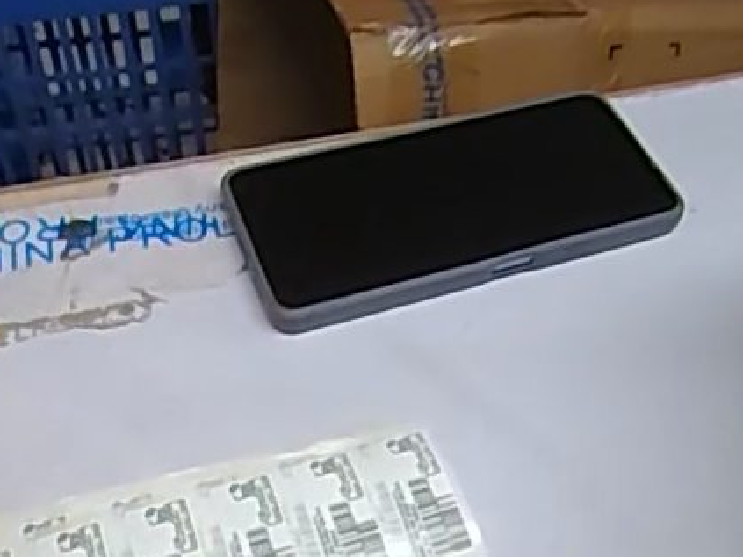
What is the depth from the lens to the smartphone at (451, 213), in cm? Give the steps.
Edge pixels: (243, 257), (646, 149)
True span across the view ≈ 16.2 cm
Span in the image = sqrt((646 - 243)^2 + (257 - 149)^2) = 417 px
Focal length ≈ 1030 px
Depth = focal length * true span / span in the image = 1030 * 16.2 / 417 = 40.0 cm
